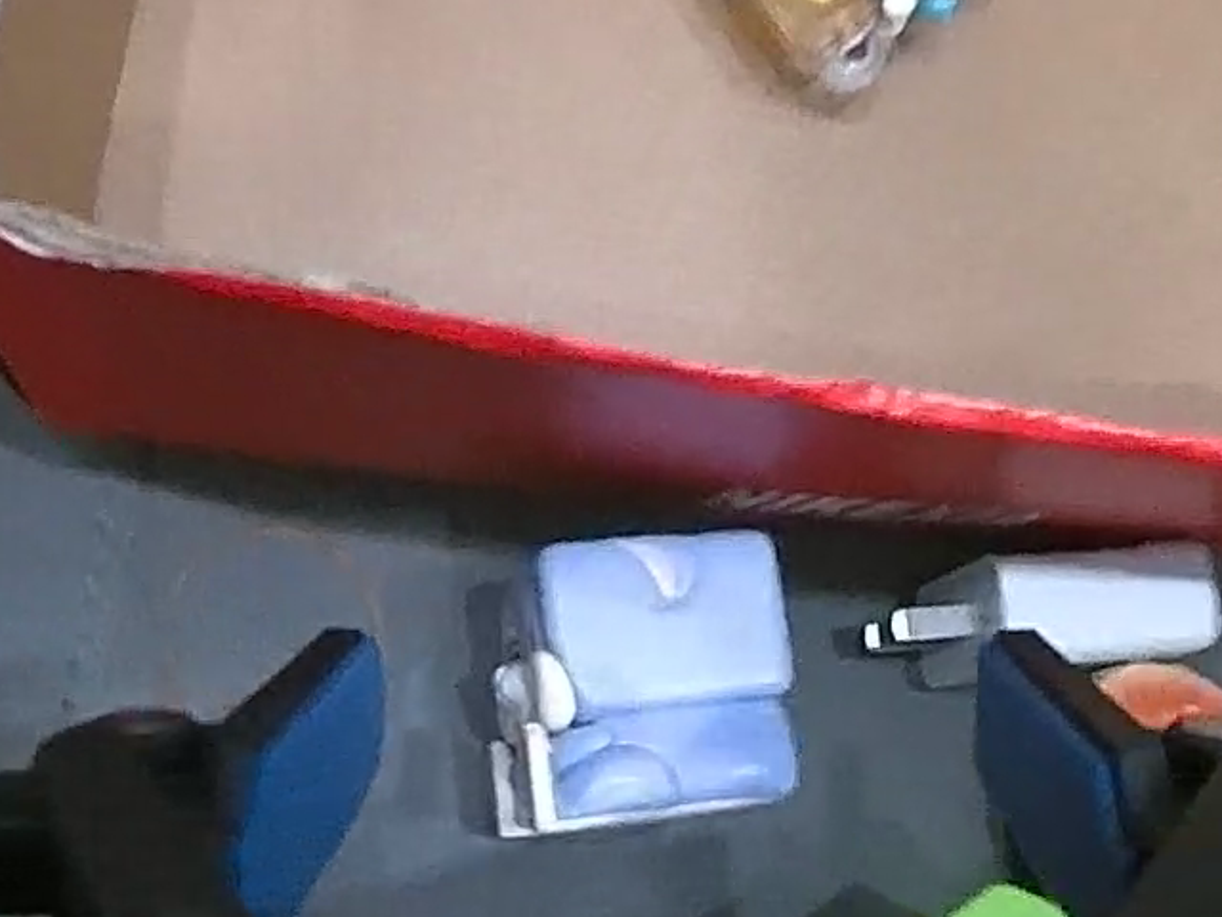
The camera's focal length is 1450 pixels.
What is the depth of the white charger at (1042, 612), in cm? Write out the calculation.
Real size ≈ 6.8 cm
Edges: (861, 637), (1217, 590)
Apparent size = √((1217 − 861)² + (637 − 590)²) = 359 px
Distance = focal length × real size ÷ apparent size = 1450 × 6.8 ÷ 359 = 27.5 cm
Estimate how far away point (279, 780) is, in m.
0.104
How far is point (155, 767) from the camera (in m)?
0.094
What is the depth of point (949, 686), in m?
0.267
